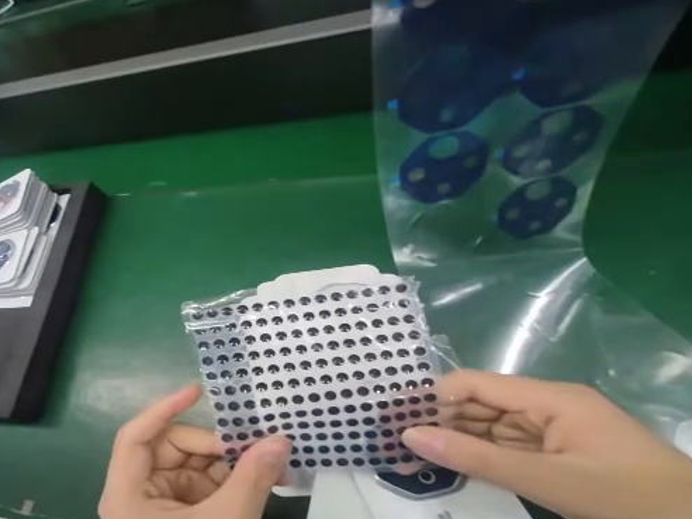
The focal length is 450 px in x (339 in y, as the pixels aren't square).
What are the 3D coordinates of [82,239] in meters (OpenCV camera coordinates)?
(-0.246, -0.026, 0.377)

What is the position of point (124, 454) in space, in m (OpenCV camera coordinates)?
(-0.105, 0.126, 0.191)

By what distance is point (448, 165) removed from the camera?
270 millimetres

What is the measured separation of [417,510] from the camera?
0.253 metres

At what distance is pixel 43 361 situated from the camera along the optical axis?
303 millimetres

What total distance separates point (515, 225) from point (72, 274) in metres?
0.342

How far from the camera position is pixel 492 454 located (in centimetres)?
21.5

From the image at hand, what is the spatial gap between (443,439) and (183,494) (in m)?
0.138

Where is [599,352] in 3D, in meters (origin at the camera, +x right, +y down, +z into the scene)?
(0.139, 0.073, 0.316)

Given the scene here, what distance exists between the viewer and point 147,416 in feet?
0.657

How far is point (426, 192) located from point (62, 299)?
298 mm

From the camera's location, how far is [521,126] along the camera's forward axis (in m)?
0.268

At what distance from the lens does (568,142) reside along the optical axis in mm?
288

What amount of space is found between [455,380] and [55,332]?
0.973ft

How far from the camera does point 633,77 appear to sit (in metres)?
0.264

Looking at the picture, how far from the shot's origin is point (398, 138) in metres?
0.247
